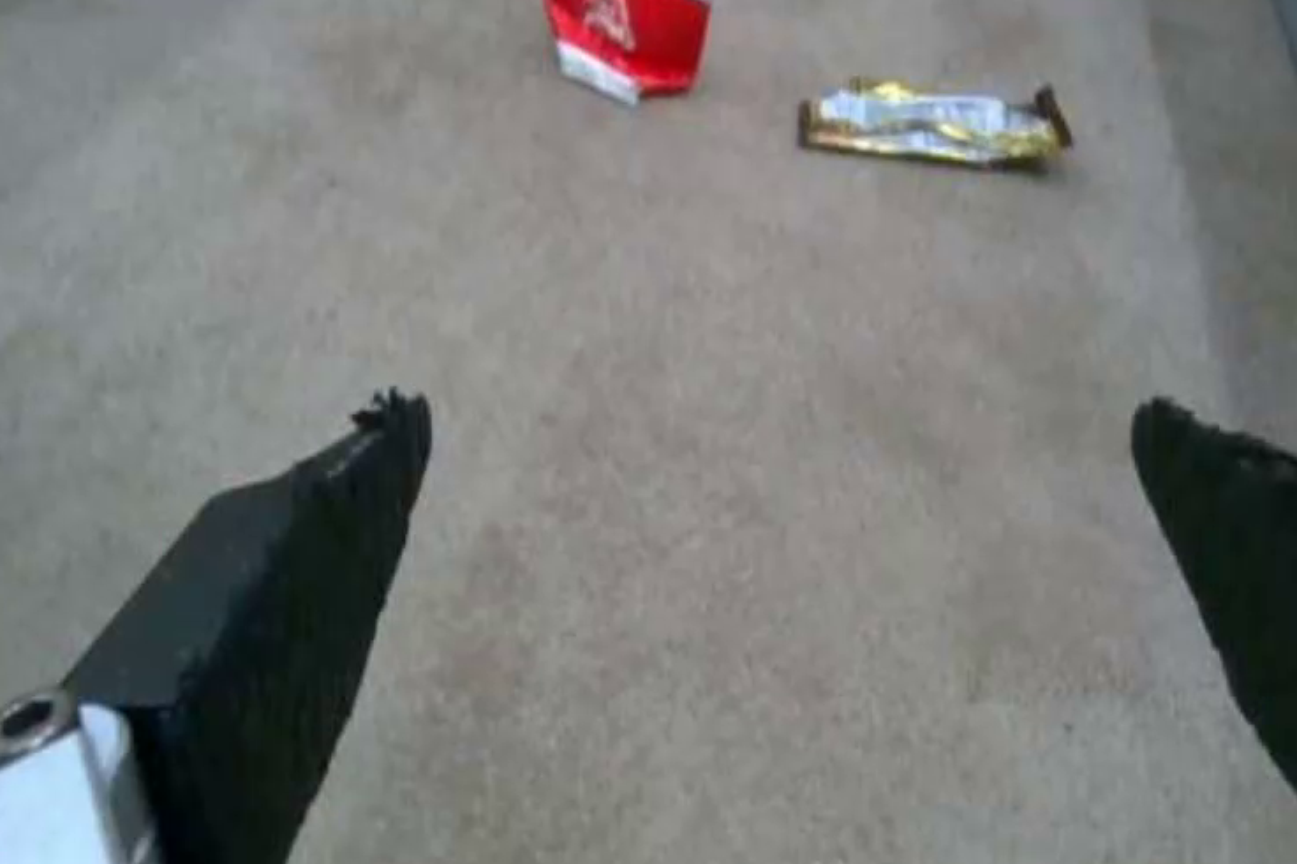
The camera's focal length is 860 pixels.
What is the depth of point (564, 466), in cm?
44.9
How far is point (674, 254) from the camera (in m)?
0.560
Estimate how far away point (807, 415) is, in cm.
48.1
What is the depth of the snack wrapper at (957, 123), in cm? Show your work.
Real size ≈ 20.3 cm
Edges: (800, 116), (1067, 129)
Size in pixels = √((1067 - 800)² + (129 - 116)²) = 267 px
Distance from the camera = focal length × real size / size in pixels = 860 × 20.3 / 267 = 65.4 cm
